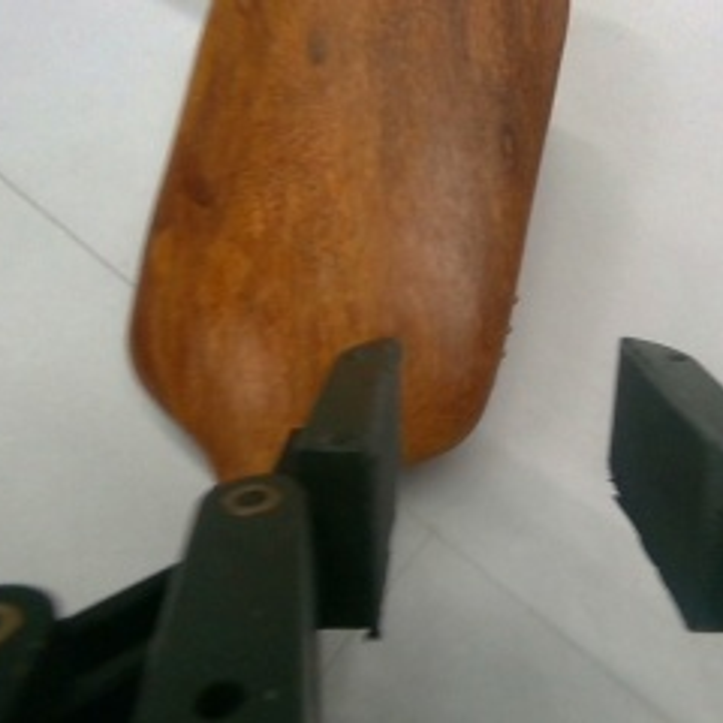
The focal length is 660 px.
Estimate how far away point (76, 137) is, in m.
0.193
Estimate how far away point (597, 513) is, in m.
0.156
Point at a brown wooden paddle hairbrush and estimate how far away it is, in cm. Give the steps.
Location: (344, 203)
Endpoints: (162, 196), (517, 264)
Size in pixels = √((517 − 162)² + (264 − 196)²) = 361 px
True size ≈ 7.6 cm
Depth = focal length × true size / size in pixels = 660 × 7.6 / 361 = 13.9 cm
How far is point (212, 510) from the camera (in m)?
0.066
